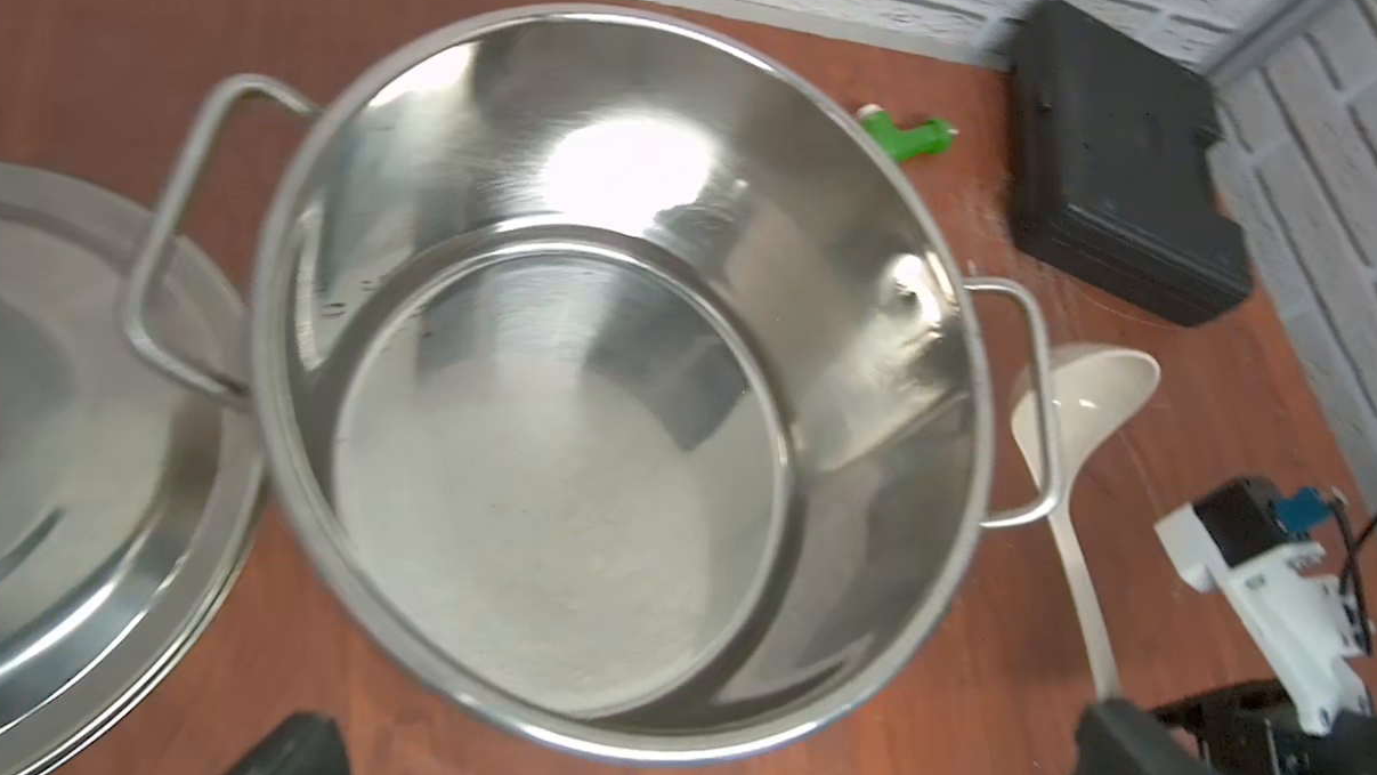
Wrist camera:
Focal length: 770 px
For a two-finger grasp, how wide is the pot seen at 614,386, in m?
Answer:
0.259 m
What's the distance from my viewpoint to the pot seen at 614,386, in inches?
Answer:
16.5 in
